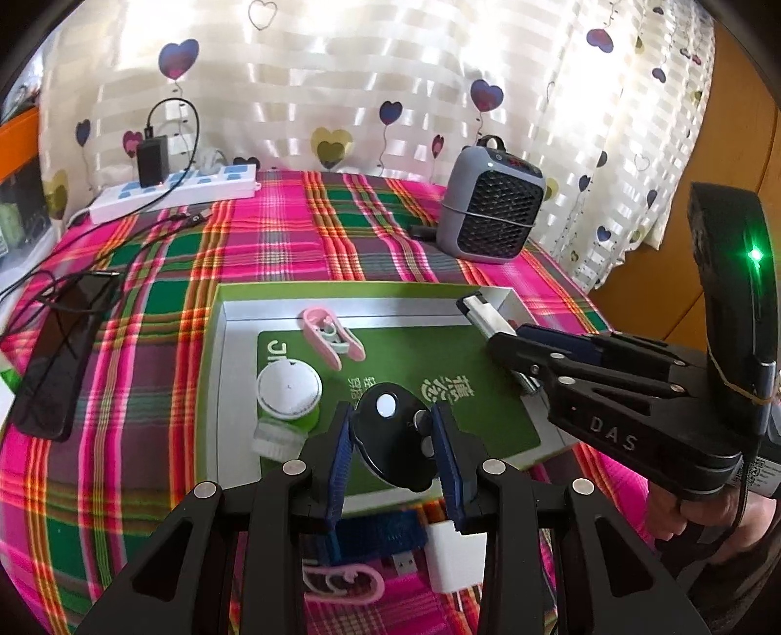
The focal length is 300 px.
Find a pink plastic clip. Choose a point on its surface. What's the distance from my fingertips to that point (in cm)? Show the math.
Where the fingertips would meet: pixel (389, 410), depth ≈ 13.1 cm
Pink plastic clip: pixel (332, 338), depth ≈ 19.5 cm
Ahead = object depth - fingertip depth = 19.5 - 13.1 = 6.4 cm
Right of the fingertips ≈ -3.7 cm
Down from the fingertips ≈ -3.0 cm
Straight-line distance = √(ahead² + right² + down²) = √(6.4² + (-3.7)² + (-3.0)²) = 8.0 cm
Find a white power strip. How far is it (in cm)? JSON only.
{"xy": [176, 193], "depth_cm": 27.9}
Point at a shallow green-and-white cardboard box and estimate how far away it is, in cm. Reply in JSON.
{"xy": [217, 381], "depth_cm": 16.0}
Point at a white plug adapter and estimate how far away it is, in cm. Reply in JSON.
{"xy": [452, 557], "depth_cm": 11.4}
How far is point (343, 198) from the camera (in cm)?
38.1
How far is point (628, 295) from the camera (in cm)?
77.2
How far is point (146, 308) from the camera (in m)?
0.182
